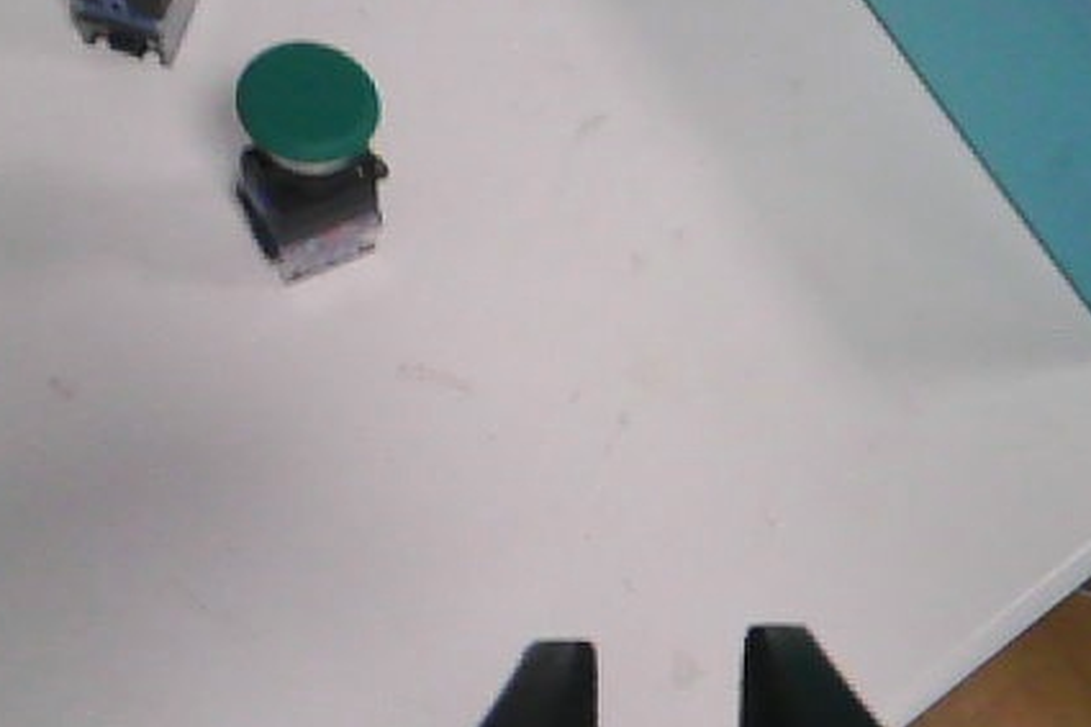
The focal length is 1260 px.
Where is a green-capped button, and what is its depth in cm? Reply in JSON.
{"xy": [306, 104], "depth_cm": 35.6}
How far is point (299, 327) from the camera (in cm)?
41.1
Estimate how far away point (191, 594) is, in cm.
37.4
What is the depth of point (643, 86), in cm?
47.9
